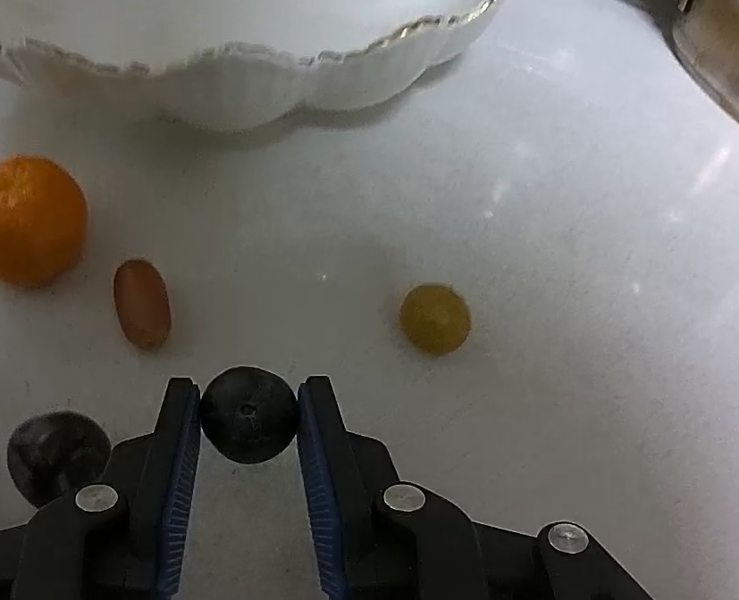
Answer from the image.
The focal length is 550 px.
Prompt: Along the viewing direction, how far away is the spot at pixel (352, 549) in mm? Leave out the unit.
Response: 72

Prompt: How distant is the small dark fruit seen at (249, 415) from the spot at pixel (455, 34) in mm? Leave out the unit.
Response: 156

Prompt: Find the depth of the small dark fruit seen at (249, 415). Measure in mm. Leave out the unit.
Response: 114

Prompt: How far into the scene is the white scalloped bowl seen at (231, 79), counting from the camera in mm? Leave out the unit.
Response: 147

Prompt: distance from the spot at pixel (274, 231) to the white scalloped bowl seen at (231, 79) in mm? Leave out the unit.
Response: 62

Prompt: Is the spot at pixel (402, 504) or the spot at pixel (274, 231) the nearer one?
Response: spot at pixel (402, 504)

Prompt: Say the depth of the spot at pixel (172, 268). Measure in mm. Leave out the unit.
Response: 178

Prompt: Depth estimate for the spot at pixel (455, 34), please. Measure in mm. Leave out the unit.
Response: 189

